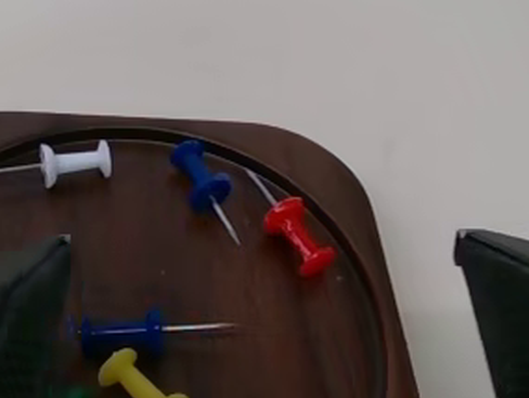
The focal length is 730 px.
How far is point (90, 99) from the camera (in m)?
0.17
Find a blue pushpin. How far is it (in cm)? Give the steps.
Position in the image: (210, 186)
Edge pixels: (187, 140), (225, 227)
Span in the image = √((225 - 187)² + (227 - 140)²) = 95 px
True span ≈ 2.0 cm
Distance from the camera = focal length · true span / span in the image = 730 · 2.0 / 95 = 15.4 cm
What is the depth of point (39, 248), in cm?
10.7
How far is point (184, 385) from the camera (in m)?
0.13
